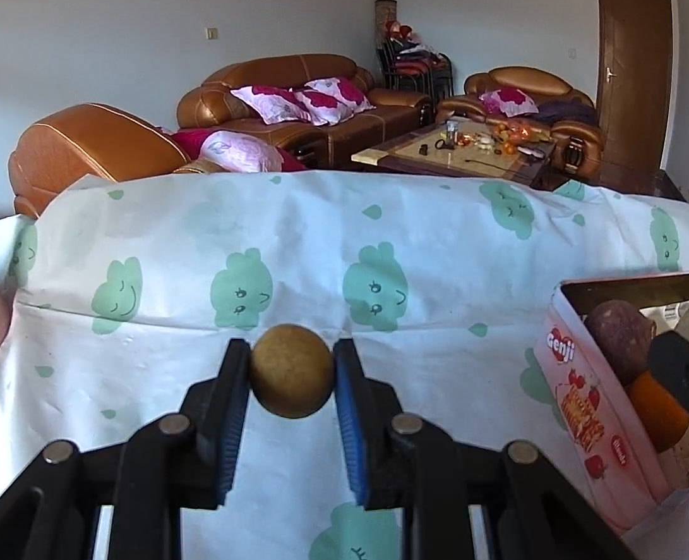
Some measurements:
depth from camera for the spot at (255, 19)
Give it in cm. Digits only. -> 248.8
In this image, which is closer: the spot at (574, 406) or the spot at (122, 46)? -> spot at (574, 406)
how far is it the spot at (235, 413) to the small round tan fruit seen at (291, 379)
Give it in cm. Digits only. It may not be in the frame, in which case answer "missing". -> 2.1
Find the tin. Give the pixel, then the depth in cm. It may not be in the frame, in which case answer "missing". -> (583, 394), 16.7 cm
